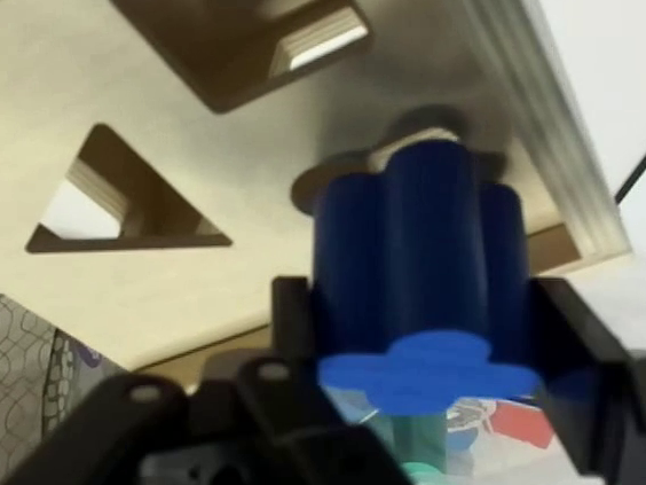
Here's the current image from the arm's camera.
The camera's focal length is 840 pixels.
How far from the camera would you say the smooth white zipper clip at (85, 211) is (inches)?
I can't spot any smooth white zipper clip.
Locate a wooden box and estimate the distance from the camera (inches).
(73, 80), 5.8 inches
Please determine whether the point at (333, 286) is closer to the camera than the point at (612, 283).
Yes.
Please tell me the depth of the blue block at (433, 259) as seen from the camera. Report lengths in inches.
Approx. 5.7 inches.
